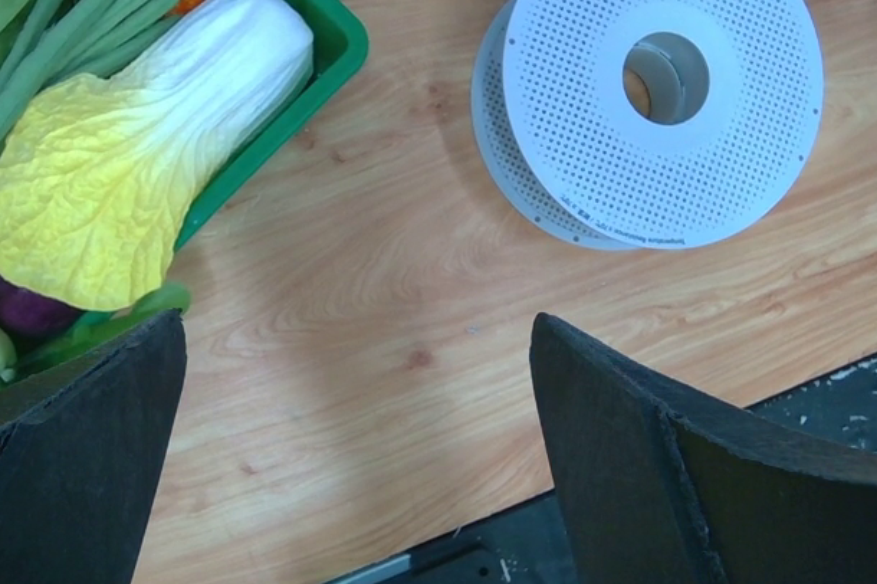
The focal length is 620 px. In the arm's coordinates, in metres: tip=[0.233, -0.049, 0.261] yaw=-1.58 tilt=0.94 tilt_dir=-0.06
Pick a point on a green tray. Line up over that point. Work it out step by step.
Green tray: pixel (337, 38)
Where the gripper would land: (324, 297)
Gap right in the picture ≈ 0.003 m
Gap up in the picture ≈ 0.148 m
Picture right, in the arm's axes = (cos(yaw), sin(yaw)) = (cos(-1.58), sin(-1.58)) = (-0.009, -1.000)
Picture up, in the arm's axes = (-sin(yaw), cos(yaw)) = (1.000, -0.009)
Move = gap right · picture right + gap up · picture up = 0.003 · (-0.009, -1.000) + 0.148 · (1.000, -0.009) = (0.148, -0.004) m
Goal = tip + move = (0.233, -0.049) + (0.148, -0.004) = (0.381, -0.053) m
Length of the move = √(0.148² + (-0.004)²) = 0.148 m
Lined up before the move (within 0.02 m)? 0.148 ≥ 0.02, so no
